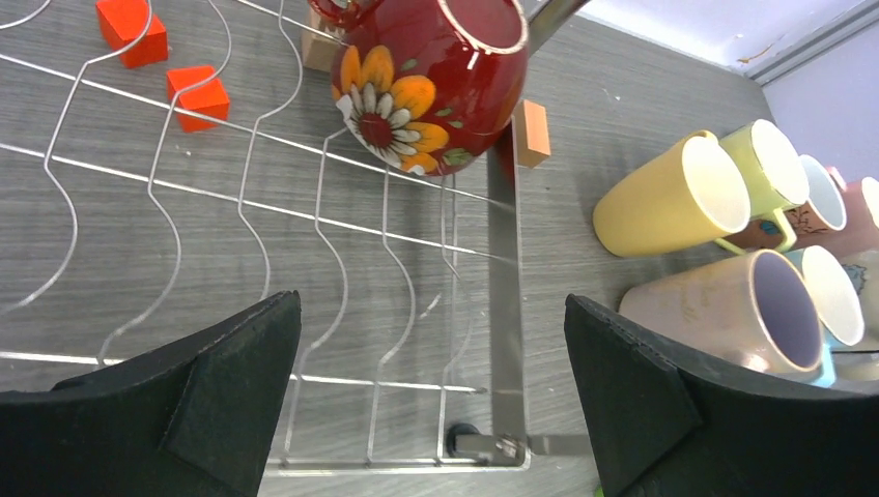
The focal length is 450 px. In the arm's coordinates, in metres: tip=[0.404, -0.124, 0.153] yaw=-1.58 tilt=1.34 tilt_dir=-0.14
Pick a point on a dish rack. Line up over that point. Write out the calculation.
Dish rack: at (474, 305)
Where the gripper would land: (323, 369)
Gap right in the image ≈ 0.103 m
Gap up in the image ≈ 0.053 m
Image right, in the arm's axes = (cos(yaw), sin(yaw)) = (cos(-1.58), sin(-1.58)) = (-0.009, -1.000)
Image up, in the arm's axes = (-sin(yaw), cos(yaw)) = (1.000, -0.009)
Move = gap right · image right + gap up · image up = 0.103 · (-0.009, -1.000) + 0.053 · (1.000, -0.009) = (0.052, -0.103) m
New position = tip + move = (0.404, -0.124) + (0.052, -0.103) = (0.456, -0.227) m
Length of the move = √(0.052² + (-0.103)²) = 0.115 m
Already lined up (within 0.02 m)? 0.115 ≥ 0.02, so no
